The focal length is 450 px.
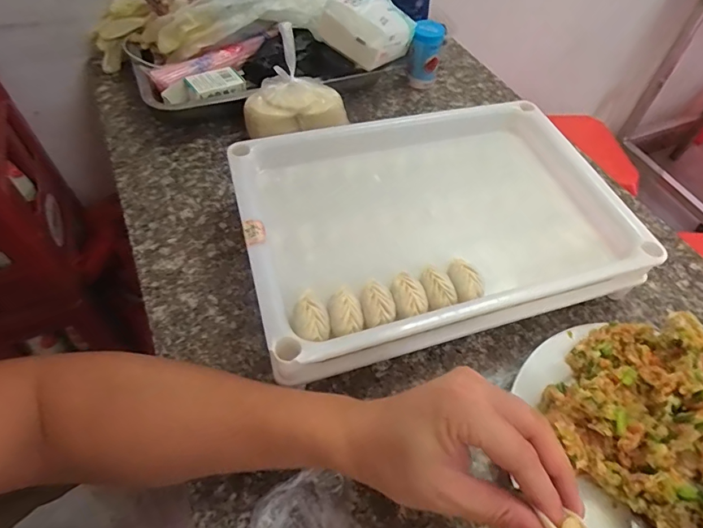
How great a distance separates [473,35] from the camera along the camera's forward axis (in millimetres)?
1257

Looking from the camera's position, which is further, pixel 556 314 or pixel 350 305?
pixel 556 314

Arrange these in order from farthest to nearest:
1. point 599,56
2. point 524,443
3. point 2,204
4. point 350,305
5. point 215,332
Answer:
point 599,56
point 2,204
point 215,332
point 350,305
point 524,443

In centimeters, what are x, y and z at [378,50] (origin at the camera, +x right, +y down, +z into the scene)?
(3.7, -27.8, 56.6)

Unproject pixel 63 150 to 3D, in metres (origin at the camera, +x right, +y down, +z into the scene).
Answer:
(-0.550, -0.219, 0.884)

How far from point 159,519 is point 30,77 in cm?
66.9

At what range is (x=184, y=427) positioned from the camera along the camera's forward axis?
0.32 m

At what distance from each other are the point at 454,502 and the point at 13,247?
650 millimetres

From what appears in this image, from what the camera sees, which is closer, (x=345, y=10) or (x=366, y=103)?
(x=345, y=10)

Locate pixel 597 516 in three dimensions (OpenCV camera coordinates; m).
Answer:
(0.193, 0.197, 0.346)

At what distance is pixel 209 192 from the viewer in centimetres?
54.6

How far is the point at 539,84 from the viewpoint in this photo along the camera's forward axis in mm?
1396

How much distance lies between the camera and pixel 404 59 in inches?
27.27

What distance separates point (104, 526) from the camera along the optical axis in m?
0.51

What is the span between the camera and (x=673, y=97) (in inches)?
59.02

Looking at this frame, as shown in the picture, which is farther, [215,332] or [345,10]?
[345,10]

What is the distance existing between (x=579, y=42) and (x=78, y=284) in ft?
4.68

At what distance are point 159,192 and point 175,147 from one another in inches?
3.09

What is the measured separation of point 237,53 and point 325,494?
0.58 m

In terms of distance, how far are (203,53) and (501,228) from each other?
0.49 meters

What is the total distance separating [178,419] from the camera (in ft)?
1.05

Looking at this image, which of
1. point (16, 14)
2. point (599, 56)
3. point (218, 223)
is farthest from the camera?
point (599, 56)

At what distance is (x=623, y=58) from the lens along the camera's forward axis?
1.29m
